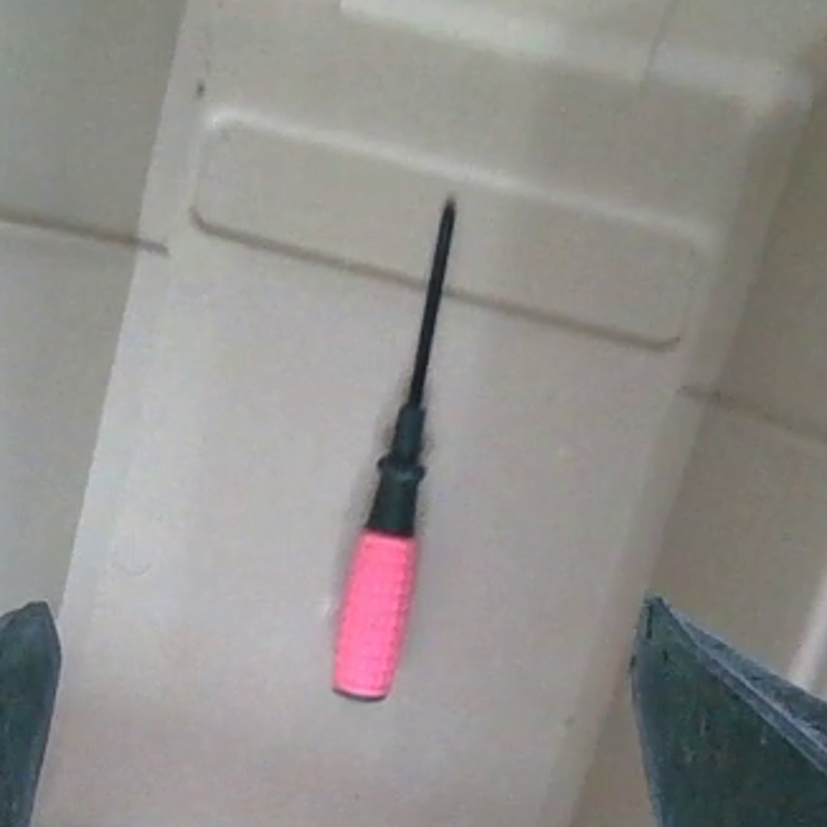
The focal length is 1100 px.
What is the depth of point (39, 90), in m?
0.271
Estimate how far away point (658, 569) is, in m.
0.349
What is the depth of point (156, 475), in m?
0.379
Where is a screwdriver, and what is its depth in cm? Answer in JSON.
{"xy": [384, 533], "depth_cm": 36.3}
